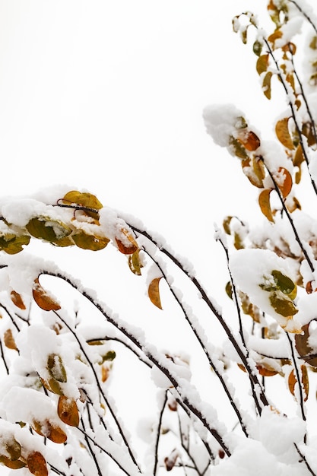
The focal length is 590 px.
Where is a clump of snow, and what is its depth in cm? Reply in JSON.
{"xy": [260, 278], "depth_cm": 54.9}
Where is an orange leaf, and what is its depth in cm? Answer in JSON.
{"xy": [295, 381], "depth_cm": 65.8}
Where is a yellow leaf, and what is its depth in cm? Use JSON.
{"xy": [82, 199], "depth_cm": 62.8}
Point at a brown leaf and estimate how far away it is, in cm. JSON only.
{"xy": [49, 431], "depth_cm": 66.0}
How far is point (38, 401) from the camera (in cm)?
67.1
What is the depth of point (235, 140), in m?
0.731
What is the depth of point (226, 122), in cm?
72.7
